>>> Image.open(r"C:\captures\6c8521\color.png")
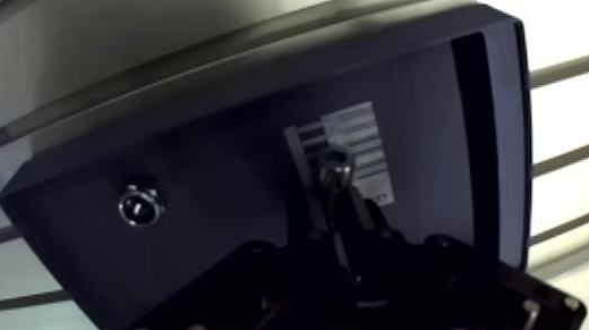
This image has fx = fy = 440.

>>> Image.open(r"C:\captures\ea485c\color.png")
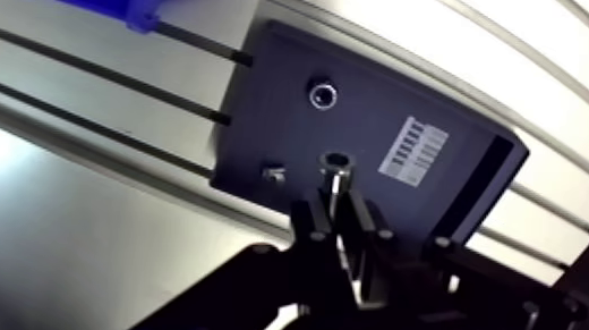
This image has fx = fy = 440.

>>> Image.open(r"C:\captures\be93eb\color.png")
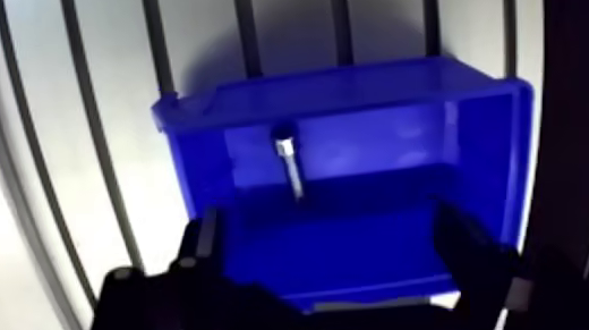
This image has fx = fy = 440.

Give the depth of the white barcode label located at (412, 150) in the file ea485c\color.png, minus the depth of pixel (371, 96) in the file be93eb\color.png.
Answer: 14.7 cm
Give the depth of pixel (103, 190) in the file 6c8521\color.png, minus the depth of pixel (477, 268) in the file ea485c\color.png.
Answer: 5.5 cm
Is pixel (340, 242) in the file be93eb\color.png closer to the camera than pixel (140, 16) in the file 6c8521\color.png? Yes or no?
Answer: No
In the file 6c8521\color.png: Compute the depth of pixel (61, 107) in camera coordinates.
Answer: ~16.6 cm
